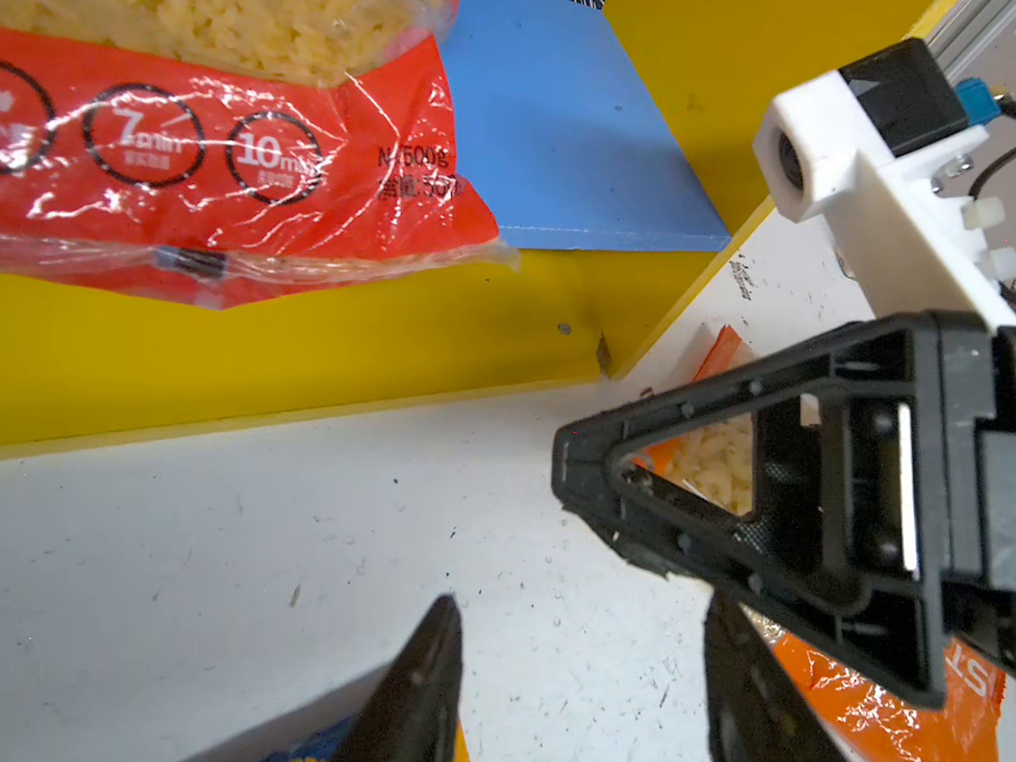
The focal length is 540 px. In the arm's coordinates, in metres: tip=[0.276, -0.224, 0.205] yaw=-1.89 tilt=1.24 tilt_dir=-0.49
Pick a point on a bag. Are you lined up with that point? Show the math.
Bag: pixel (136, 87)
Spot straight below the gripper: (380, 733)
Error right in the image ≈ -0.110 m
Error up in the image ≈ 0.090 m
Image right, in the arm's axes = (cos(yaw), sin(yaw)) = (cos(-1.89), sin(-1.89)) = (-0.314, -0.949)
Image up, in the arm's axes = (-sin(yaw), cos(yaw)) = (0.949, -0.314)
Move = error right × image right + error up × image up = -0.110 × (-0.314, -0.949) + 0.090 × (0.949, -0.314) = (0.120, 0.076) m
New position = tip + move = (0.276, -0.224) + (0.120, 0.076) = (0.396, -0.148) m
Distance to move = √(0.120² + 0.076²) = 0.142 m
Lined up (within 0.02 m)? 0.142 ≥ 0.02, so no
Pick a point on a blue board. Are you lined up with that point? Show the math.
Blue board: pixel (575, 164)
Spot straight below the gripper: (380, 733)
Error right in the image ≈ 0.019 m
Error up in the image ≈ 0.197 m
Image right, in the arm's axes = (cos(yaw), sin(yaw)) = (cos(-1.89), sin(-1.89)) = (-0.314, -0.949)
Image up, in the arm's axes = (-sin(yaw), cos(yaw)) = (0.949, -0.314)
Move = error right × image right + error up × image up = 0.019 × (-0.314, -0.949) + 0.197 × (0.949, -0.314) = (0.181, -0.080) m
New position = tip + move = (0.276, -0.224) + (0.181, -0.080) = (0.457, -0.304) m
Distance to move = √(0.181² + (-0.080)²) = 0.198 m
Lined up (within 0.02 m)? 0.198 ≥ 0.02, so no
